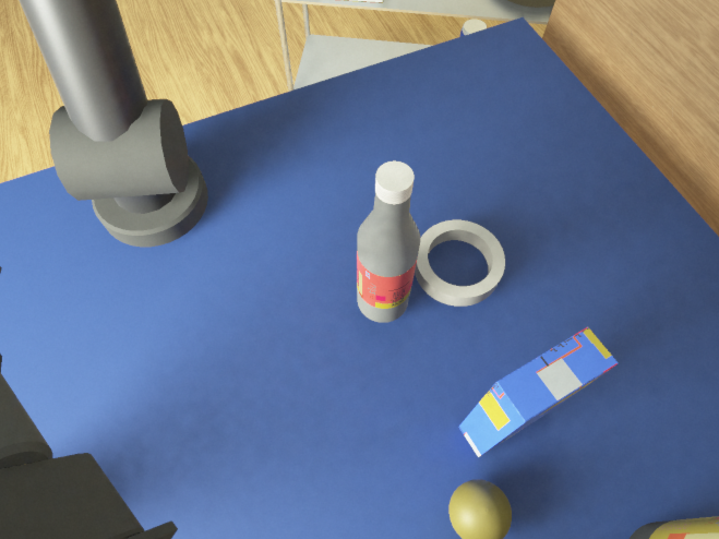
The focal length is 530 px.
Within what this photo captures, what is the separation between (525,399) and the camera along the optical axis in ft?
1.294

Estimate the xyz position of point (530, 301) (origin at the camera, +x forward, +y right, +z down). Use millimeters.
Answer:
(618, 201, 38)

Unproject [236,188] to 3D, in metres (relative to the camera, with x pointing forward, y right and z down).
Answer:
(0.694, -0.163, -0.107)

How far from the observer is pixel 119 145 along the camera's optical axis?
0.541 m

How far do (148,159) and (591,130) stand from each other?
584 millimetres

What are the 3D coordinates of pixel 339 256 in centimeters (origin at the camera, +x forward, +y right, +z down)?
(64.6, -2.4, -1.5)

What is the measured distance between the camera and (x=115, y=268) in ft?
2.091

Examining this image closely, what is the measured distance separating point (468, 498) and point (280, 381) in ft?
0.740

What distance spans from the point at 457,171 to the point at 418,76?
0.600 feet

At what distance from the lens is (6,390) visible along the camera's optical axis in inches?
9.86

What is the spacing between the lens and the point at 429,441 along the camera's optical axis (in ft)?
1.784

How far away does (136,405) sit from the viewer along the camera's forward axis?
1.838ft

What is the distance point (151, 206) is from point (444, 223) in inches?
13.89

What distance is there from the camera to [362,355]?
58.7cm

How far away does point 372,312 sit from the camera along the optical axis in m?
0.587

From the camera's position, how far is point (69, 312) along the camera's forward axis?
0.610 meters

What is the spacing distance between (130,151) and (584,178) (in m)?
0.558
